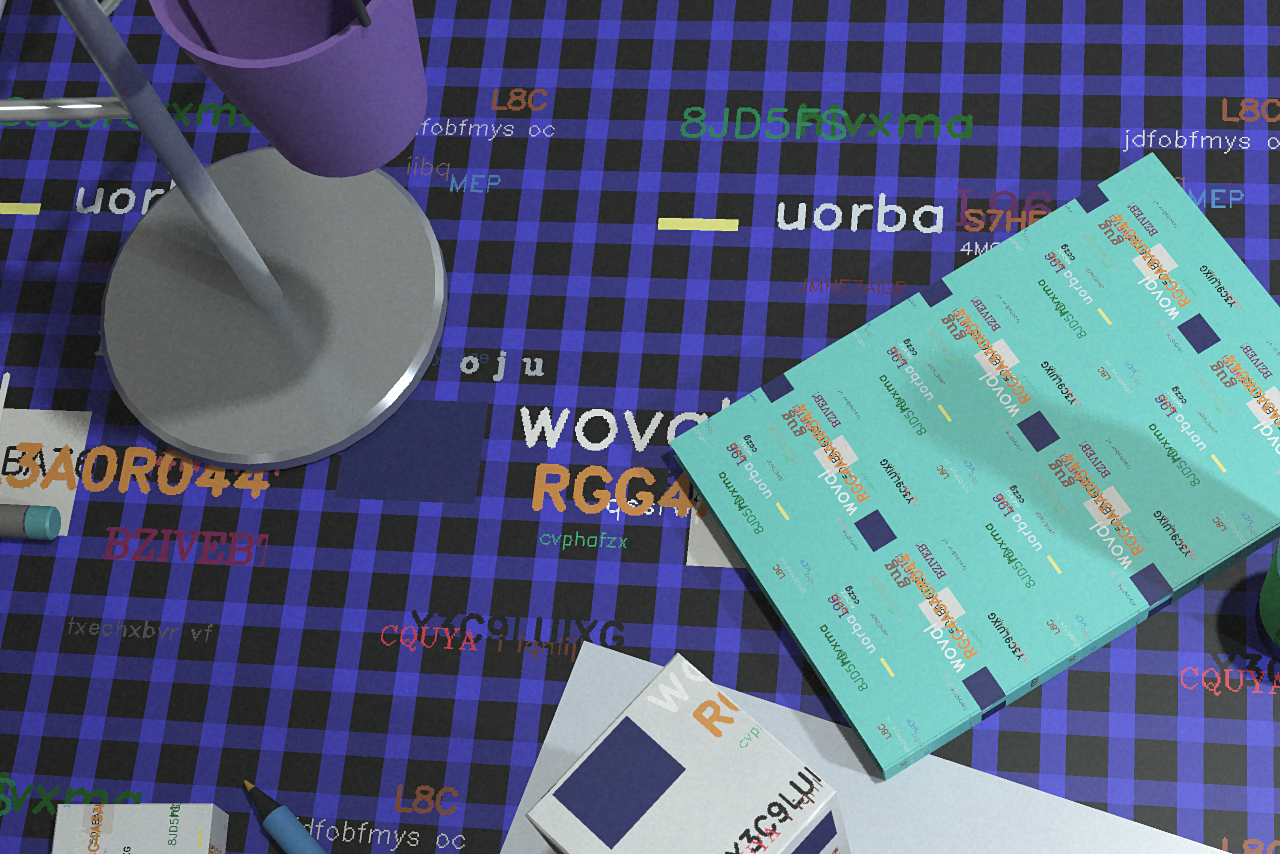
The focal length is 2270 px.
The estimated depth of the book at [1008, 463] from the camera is ninety-one centimetres.
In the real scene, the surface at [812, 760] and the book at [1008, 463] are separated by fourteen centimetres, point to point.
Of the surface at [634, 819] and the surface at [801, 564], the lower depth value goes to the surface at [634, 819].
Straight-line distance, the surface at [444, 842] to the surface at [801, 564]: eighteen centimetres.
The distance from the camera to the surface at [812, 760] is eighty-nine centimetres.
